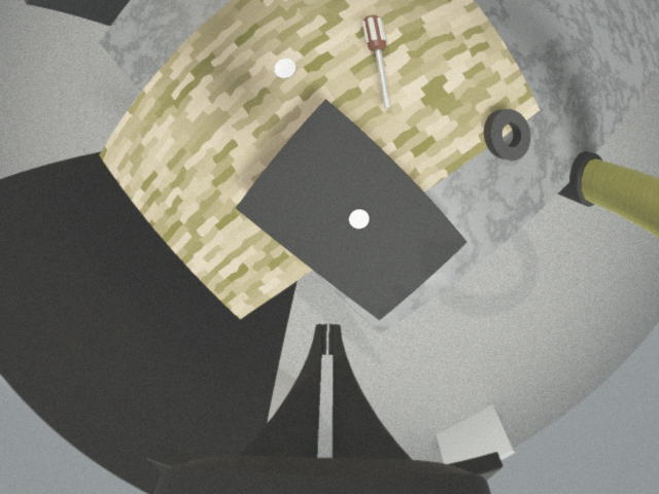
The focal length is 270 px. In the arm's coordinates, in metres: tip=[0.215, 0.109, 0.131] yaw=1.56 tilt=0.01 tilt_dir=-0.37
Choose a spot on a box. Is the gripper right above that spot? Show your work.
Box: pixel (324, 203)
Spot straight below the gripper: (331, 214)
Offset right in the image ≈ -0.006 m
Offset up in the image ≈ 0.012 m
Image right, in the arm's axes = (cos(yaw), sin(yaw)) = (cos(1.56), sin(1.56)) = (0.011, 1.000)
Image up, in the arm's axes = (-sin(yaw), cos(yaw)) = (-1.000, 0.011)
Move = offset right × image right + offset up × image up = -0.006 × (0.011, 1.000) + 0.012 × (-1.000, 0.011) = (-0.012, -0.006) m
Target = tip + move = (0.215, 0.109) + (-0.012, -0.006) = (0.203, 0.103) m
Length of the move = √((-0.012)² + (-0.006)²) = 0.013 m
Lined up (within 0.02 m)? 0.013 < 0.02, so yes
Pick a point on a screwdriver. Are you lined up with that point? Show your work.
Screwdriver: pixel (377, 46)
Spot straight below the gripper: (331, 214)
Offset right in the image ≈ 0.047 m
Offset up in the image ≈ 0.186 m
Image right, in the arm's axes = (cos(yaw), sin(yaw)) = (cos(1.56), sin(1.56)) = (0.011, 1.000)
Image up, in the arm's axes = (-sin(yaw), cos(yaw)) = (-1.000, 0.011)
Move = offset right × image right + offset up × image up = 0.047 × (0.011, 1.000) + 0.186 × (-1.000, 0.011) = (-0.185, 0.049) m
Target = tip + move = (0.215, 0.109) + (-0.185, 0.049) = (0.030, 0.158) m
Length of the move = √((-0.185)² + 0.049²) = 0.191 m
Lined up (within 0.02 m)? 0.191 ≥ 0.02, so no
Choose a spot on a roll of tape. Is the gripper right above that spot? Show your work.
Roll of tape: pixel (518, 134)
Spot straight below the gripper: (331, 214)
Offset right in the image ≈ 0.241 m
Offset up in the image ≈ 0.111 m
Image right, in the arm's axes = (cos(yaw), sin(yaw)) = (cos(1.56), sin(1.56)) = (0.011, 1.000)
Image up, in the arm's axes = (-sin(yaw), cos(yaw)) = (-1.000, 0.011)
Move = offset right × image right + offset up × image up = 0.241 × (0.011, 1.000) + 0.111 × (-1.000, 0.011) = (-0.108, 0.242) m
Target = tip + move = (0.215, 0.109) + (-0.108, 0.242) = (0.107, 0.351) m
Length of the move = √((-0.108)² + 0.242²) = 0.265 m
Lined up (within 0.02 m)? 0.265 ≥ 0.02, so no
